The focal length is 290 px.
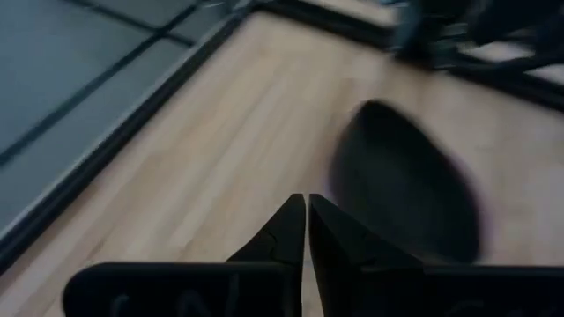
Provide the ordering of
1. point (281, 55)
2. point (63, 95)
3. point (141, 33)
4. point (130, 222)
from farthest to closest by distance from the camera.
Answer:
point (141, 33)
point (63, 95)
point (281, 55)
point (130, 222)

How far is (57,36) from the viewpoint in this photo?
75.39 inches

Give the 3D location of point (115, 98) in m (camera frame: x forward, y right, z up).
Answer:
(1.665, -0.995, 0.370)

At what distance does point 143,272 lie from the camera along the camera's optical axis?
35 mm

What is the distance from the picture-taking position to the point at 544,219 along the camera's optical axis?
1.367 feet

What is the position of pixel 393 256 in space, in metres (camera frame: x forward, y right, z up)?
(0.062, 0.024, -0.021)

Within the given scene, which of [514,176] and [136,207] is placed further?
[514,176]

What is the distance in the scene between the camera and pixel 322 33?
2.069 ft

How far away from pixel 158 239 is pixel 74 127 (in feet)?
5.092

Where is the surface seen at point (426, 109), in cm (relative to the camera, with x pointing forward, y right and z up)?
(52.5, 26.2, 9.5)

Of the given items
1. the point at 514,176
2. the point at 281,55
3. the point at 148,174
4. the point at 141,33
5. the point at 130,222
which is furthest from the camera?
the point at 141,33

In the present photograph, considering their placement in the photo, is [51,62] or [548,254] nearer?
[548,254]

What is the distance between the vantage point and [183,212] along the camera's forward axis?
14.23 inches

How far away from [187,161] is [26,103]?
1785 mm

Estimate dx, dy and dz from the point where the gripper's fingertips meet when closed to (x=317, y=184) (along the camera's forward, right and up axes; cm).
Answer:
(29.9, 3.8, -1.4)

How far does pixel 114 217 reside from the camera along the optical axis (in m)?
0.348

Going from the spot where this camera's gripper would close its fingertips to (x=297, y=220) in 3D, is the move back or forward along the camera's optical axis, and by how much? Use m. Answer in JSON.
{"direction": "back", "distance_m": 0.029}

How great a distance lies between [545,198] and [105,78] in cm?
208.7

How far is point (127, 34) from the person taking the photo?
2.013 m

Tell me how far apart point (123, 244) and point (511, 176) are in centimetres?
57.3

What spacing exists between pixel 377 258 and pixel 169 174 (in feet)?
1.224

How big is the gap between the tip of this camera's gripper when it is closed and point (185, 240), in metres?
0.276

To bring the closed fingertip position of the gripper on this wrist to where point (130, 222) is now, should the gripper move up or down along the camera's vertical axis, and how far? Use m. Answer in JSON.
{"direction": "down", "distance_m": 0.056}

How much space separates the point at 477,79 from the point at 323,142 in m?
0.386

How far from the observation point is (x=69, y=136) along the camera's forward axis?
1.477 meters

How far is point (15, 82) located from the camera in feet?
5.414

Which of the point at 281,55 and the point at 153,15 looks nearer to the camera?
the point at 281,55
